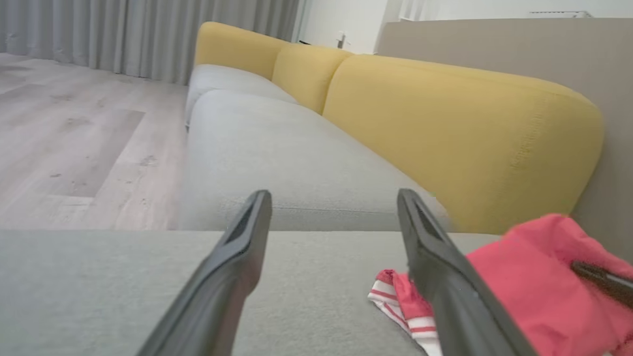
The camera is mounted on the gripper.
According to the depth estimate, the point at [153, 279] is 0.27 metres from the camera.
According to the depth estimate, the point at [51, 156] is 1.23 metres from the camera.
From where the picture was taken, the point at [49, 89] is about 2.04 metres away.
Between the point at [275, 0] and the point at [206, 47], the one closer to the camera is the point at [206, 47].
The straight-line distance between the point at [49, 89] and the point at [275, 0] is 2.22 metres.
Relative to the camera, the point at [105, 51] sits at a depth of 3.01 metres.
